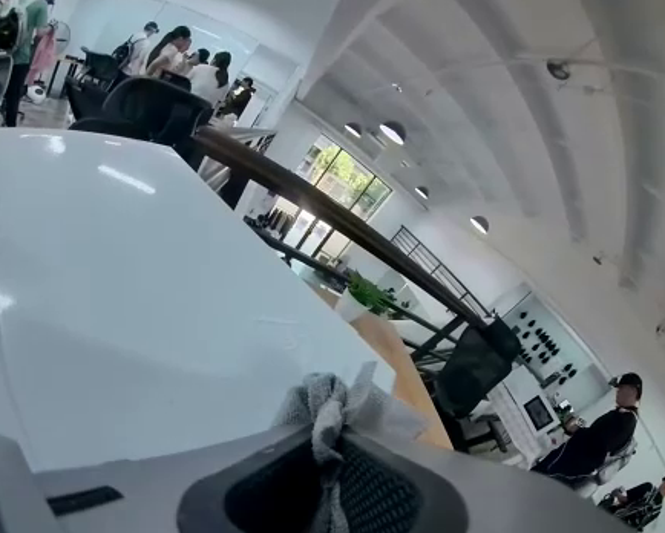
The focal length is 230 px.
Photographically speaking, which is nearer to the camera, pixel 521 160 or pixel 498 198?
pixel 521 160

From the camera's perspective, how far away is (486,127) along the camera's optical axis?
3.746 m

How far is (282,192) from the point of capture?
2.556 ft

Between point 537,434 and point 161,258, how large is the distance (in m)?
2.392

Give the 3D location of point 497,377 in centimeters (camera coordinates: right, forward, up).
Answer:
(114.3, 126.9, -71.6)

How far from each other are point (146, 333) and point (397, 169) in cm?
754.6

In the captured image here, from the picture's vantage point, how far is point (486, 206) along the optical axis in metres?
5.836

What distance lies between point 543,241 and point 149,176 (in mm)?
6605

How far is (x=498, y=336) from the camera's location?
4.119 feet

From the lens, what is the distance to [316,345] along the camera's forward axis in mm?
175

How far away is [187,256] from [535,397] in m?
2.471

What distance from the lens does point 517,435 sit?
1.227 meters

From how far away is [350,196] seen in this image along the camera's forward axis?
727.3cm

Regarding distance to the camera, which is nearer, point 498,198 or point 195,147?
point 195,147

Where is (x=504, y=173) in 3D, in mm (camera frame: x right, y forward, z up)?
(3773, 4462, 2210)

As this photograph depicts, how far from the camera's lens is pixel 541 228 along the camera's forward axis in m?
4.509

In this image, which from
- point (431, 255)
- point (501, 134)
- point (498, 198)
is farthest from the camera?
point (431, 255)
